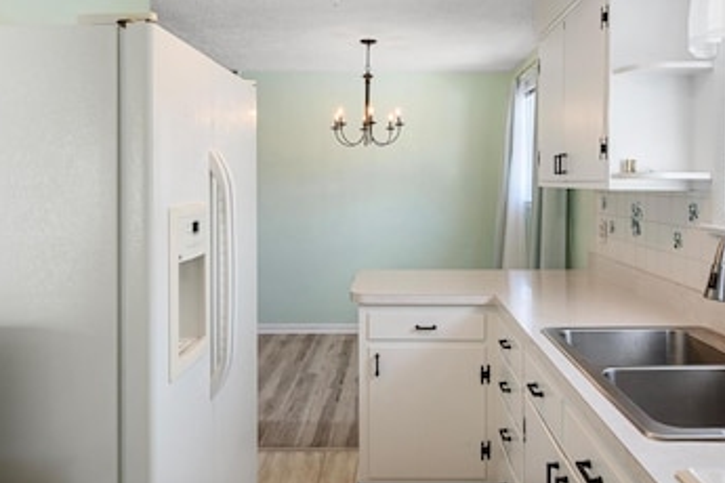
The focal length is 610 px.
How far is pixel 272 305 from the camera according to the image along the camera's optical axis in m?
5.71

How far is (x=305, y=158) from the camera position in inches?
220

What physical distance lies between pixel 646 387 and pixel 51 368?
1.45 meters

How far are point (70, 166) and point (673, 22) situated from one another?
2083mm

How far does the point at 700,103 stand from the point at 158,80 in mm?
1891

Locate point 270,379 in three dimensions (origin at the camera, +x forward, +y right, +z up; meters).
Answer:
(4.47, -0.67, -0.97)

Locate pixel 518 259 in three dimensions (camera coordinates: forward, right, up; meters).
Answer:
(5.08, 1.25, -0.12)

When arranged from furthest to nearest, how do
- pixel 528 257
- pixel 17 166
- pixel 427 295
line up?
pixel 528 257, pixel 427 295, pixel 17 166

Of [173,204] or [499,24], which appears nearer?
[173,204]

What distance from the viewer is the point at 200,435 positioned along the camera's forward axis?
1638mm

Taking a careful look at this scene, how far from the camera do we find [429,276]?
315 cm

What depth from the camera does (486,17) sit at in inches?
144

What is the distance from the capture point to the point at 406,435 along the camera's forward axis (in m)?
2.76

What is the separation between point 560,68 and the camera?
2.77 meters

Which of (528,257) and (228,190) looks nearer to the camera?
(228,190)

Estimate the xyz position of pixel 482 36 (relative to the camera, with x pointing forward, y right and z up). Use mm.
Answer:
(4156, 824, 1427)

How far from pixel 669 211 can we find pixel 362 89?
3.63 m

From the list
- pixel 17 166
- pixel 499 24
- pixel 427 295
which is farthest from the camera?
pixel 499 24

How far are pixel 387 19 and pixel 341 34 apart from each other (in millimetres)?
487

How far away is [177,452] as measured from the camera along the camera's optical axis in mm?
1474

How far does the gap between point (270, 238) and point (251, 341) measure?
353 centimetres

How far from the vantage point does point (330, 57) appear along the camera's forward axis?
4.88 meters

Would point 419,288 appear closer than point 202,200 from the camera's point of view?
No
